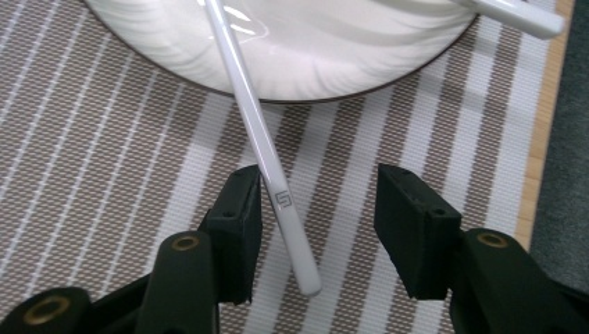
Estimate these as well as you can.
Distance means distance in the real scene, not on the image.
Operator: How much is the distance from the spot at [210, 112] to the spot at [195, 238]?
Robot: Straight line: 78 mm.
Operator: For the log: distance between the spot at [17, 274] and the spot at [310, 81]?
Robot: That's roughly 138 mm.
Operator: how far away is the spot at [488, 116] from the camera in this shot
Robot: It's 144 mm away.
Operator: Need to know if the spot at [468, 150] is further from the camera than the spot at [195, 238]. Yes or no?
Robot: yes
Operator: Estimate depth: the spot at [109, 210].
Robot: It's roughly 123 mm from the lens.
Operator: Quick one: depth of the spot at [17, 274]?
Robot: The spot at [17, 274] sits about 116 mm away.
